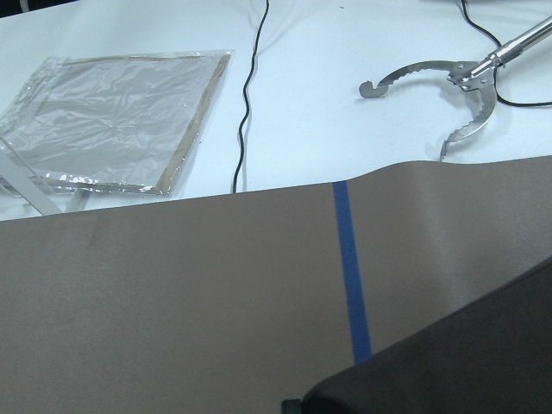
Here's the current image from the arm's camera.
Input: Depth of the spot at (402,241) from the viewer?
(a) 10.0 in (b) 19.8 in (c) 39.2 in
Output: a
Input: Depth of the spot at (391,398) from the viewer?
(a) 13.6 in (b) 6.7 in (c) 1.6 in (d) 3.3 in
Output: b
Input: Depth of the spot at (266,185) from the viewer?
(a) 17.6 in (b) 126.6 in (c) 65.6 in (d) 34.0 in
Output: a
Input: Depth of the spot at (374,293) from the viewer?
(a) 4.8 in (b) 9.4 in
Output: b
